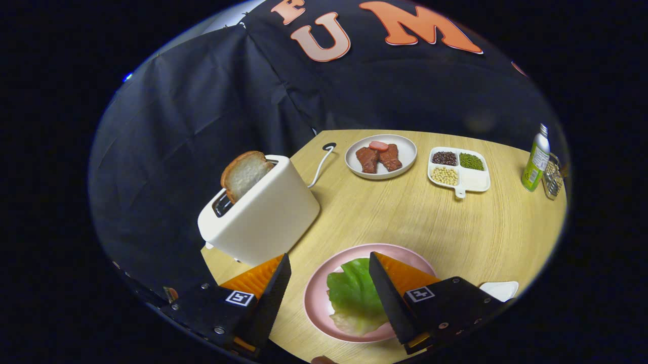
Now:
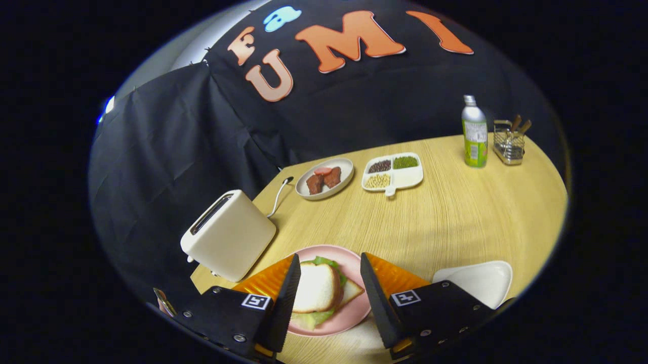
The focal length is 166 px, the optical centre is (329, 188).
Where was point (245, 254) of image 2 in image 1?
[281, 238]
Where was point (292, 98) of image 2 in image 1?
[345, 61]
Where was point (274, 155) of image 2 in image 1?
[310, 116]
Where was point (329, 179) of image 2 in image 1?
[386, 158]
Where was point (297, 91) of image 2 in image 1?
[353, 56]
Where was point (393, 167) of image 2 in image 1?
[459, 163]
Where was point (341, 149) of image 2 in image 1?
[392, 124]
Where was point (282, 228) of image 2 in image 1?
[326, 206]
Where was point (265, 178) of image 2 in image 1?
[296, 137]
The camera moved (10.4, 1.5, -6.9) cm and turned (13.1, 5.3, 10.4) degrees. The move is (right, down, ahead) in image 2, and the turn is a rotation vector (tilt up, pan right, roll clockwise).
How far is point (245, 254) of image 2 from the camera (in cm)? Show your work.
In image 1: (281, 238)
Lens distortion: too large to triangulate
Depth ≈ 32.3 cm
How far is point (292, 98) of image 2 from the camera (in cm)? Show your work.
In image 1: (345, 61)
Lens distortion: too large to triangulate
Depth ≈ 69.2 cm
